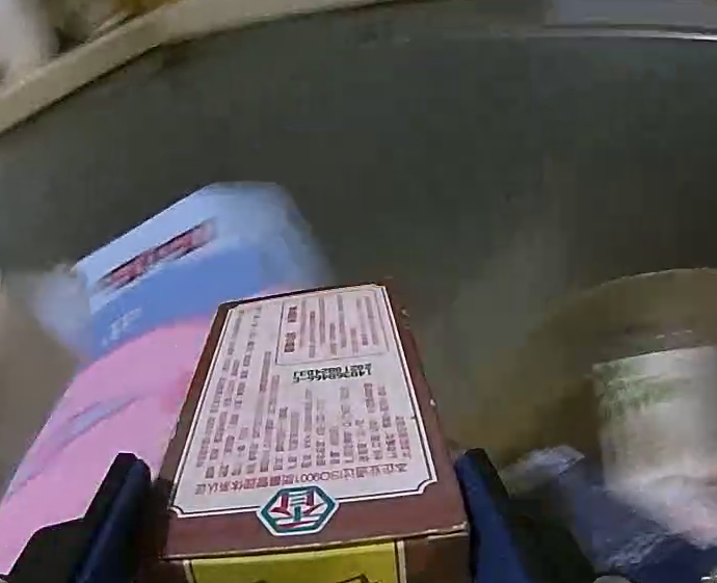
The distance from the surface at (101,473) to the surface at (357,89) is 507mm.
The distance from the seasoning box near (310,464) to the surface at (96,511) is 40mm.
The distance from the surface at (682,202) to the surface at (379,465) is 437mm.
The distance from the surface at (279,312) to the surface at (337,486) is 74mm.
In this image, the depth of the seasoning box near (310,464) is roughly 114mm.
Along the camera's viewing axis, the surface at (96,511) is 93mm out.
